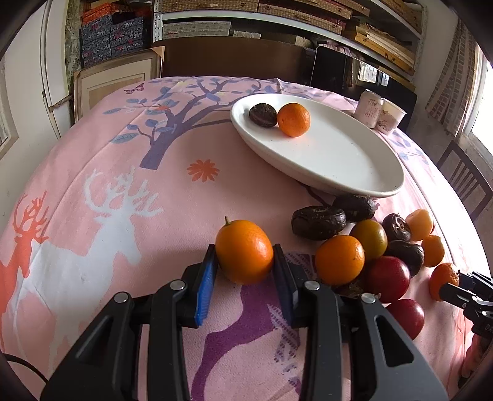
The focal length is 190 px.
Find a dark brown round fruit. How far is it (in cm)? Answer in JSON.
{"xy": [396, 227], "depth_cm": 14.3}
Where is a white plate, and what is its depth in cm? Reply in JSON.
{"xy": [339, 155], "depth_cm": 23.8}
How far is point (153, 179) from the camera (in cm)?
17.1
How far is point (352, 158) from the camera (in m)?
0.240
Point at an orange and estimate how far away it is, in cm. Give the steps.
Pixel: (243, 248)
Edges: (215, 247), (273, 257)
Size in pixels = sqrt((273 - 215)^2 + (257 - 247)^2) = 59 px
True size: about 3.3 cm
Distance = focal length * true size / size in pixels = 190 * 3.3 / 59 = 10.6 cm
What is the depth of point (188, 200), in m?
0.161
